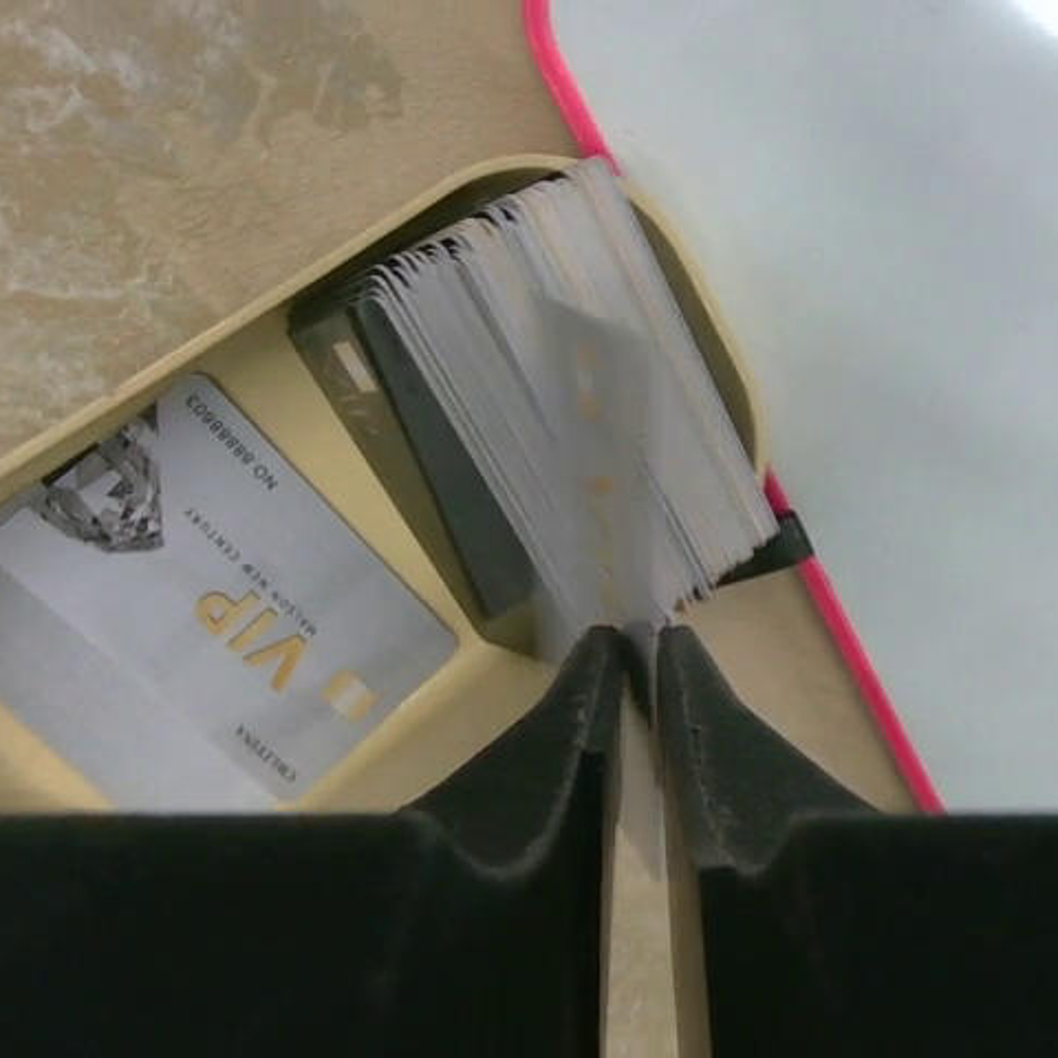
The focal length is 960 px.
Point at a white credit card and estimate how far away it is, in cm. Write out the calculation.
Pixel: (256, 640)
Edge pixels: (46, 483), (323, 774)
Size in the image = √((323 - 46)² + (774 - 483)²) = 402 px
Real size ≈ 8.5 cm
Distance from the camera = focal length · real size / size in the image = 960 · 8.5 / 402 = 20.3 cm
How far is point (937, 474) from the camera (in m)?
0.233
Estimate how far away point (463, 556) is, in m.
0.203
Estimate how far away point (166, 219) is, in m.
0.193
